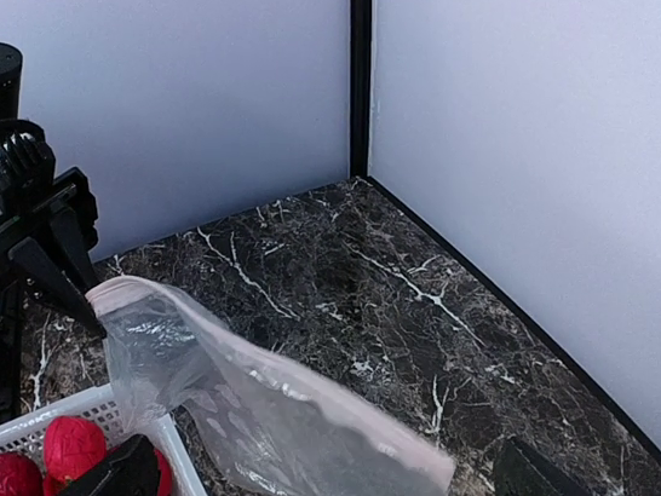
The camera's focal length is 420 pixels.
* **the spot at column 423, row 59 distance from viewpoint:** 0.62 metres
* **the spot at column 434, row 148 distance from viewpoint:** 0.67 metres
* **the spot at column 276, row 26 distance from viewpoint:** 0.65 metres
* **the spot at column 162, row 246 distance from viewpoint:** 0.70 metres
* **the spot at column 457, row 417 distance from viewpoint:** 0.45 metres
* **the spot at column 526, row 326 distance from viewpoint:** 0.55 metres
